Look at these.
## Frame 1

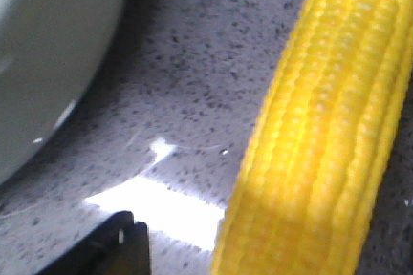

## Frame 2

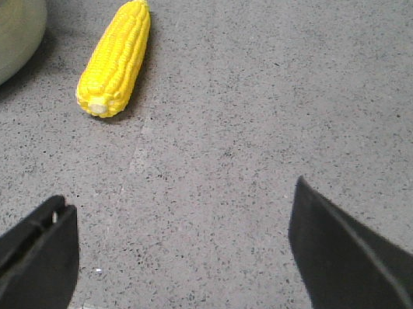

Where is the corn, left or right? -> Left
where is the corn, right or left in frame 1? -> Right
